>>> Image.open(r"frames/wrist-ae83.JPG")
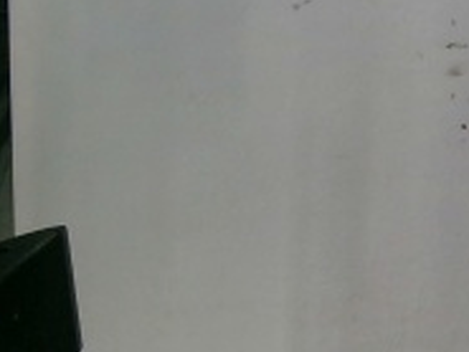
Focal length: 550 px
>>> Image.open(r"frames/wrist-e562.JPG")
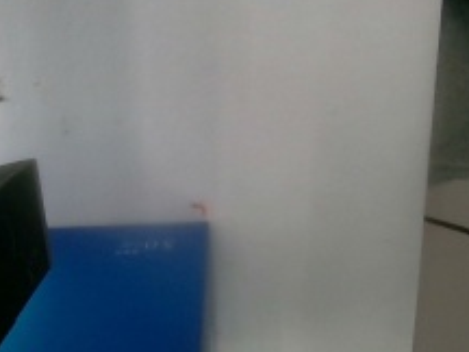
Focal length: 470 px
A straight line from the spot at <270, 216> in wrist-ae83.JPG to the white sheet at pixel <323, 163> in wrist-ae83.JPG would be 3.1 centimetres long.
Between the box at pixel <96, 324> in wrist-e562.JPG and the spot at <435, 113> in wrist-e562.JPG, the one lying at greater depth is the spot at <435, 113> in wrist-e562.JPG.
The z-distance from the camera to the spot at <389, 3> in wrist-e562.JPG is 26.2 centimetres.
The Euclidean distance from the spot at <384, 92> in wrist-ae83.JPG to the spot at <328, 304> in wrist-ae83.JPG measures 8.9 centimetres.
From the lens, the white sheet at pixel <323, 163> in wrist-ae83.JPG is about 22.3 centimetres away.
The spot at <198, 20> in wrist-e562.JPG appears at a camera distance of 26.2 centimetres.
